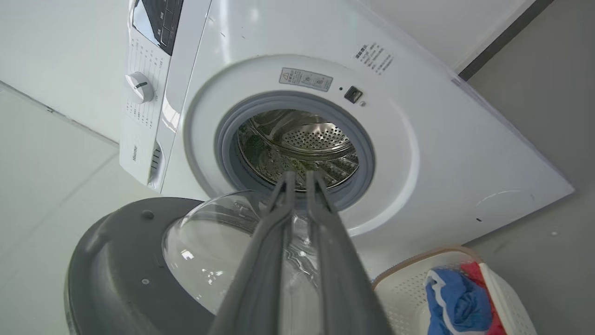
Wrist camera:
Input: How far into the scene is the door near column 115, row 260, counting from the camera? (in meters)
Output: In this image, the depth of the door near column 115, row 260 is roughly 0.243 m.
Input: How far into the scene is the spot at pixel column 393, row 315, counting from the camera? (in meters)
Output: In this image, the depth of the spot at pixel column 393, row 315 is roughly 0.564 m.
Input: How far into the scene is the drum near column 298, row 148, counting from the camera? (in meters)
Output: In this image, the depth of the drum near column 298, row 148 is roughly 0.917 m.
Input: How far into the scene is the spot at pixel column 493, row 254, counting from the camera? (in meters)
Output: In this image, the depth of the spot at pixel column 493, row 254 is roughly 0.504 m.
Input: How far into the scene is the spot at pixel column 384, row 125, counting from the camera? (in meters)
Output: In this image, the depth of the spot at pixel column 384, row 125 is roughly 0.395 m.
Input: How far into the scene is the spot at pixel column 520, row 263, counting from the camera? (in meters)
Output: In this image, the depth of the spot at pixel column 520, row 263 is roughly 0.452 m.
